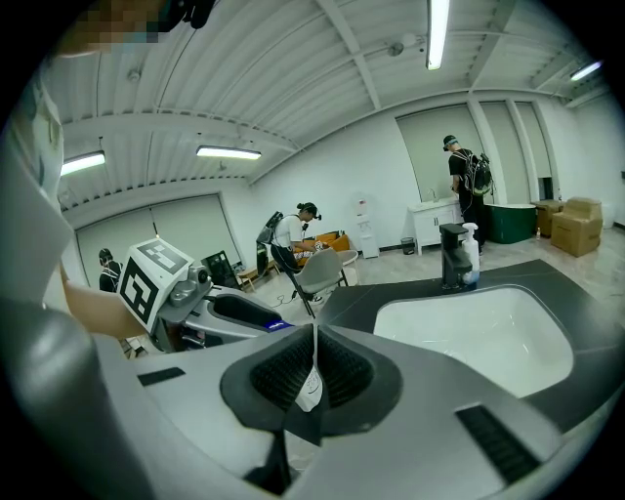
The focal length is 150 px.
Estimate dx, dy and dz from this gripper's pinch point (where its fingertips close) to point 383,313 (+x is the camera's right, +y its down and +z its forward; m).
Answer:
(0.199, 0.119, 0.267)

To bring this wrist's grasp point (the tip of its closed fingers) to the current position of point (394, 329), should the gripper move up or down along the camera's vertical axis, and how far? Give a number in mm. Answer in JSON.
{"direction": "down", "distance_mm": 145}

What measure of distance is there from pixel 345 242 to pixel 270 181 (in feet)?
8.498

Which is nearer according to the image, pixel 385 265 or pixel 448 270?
pixel 448 270

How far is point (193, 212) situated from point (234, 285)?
2126mm

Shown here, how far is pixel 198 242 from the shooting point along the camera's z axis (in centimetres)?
302.9

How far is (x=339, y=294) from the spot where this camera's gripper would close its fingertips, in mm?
458

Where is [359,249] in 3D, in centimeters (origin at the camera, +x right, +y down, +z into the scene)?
(101.7, -6.2, 322.5)

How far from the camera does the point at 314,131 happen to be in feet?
8.729

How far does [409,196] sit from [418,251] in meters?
1.040

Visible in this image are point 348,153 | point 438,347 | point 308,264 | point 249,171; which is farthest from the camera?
point 249,171

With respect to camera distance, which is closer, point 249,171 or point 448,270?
point 448,270

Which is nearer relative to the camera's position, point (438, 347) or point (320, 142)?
point (438, 347)

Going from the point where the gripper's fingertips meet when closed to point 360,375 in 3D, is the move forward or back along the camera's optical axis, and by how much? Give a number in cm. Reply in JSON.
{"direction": "back", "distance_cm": 4.7}

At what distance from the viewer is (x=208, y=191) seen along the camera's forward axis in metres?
3.067

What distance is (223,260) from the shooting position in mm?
2549

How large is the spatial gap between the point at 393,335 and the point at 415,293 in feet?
0.539

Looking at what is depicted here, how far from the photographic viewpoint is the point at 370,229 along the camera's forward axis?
2.730 m

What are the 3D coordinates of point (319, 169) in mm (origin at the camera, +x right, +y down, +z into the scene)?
(119, -1838, 3020)

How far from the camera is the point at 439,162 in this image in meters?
1.984

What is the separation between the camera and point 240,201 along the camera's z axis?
378.1 cm

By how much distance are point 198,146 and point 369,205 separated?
311.5cm

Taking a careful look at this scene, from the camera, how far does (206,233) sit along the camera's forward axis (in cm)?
319.0

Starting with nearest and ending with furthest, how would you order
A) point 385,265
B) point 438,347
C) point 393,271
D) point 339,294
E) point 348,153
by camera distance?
point 438,347 → point 339,294 → point 393,271 → point 385,265 → point 348,153

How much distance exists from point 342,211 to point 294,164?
5.390 ft

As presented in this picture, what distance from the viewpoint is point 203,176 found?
2847 millimetres

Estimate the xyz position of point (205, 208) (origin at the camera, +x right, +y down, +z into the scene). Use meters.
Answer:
(-2.747, -1.108, 3.159)
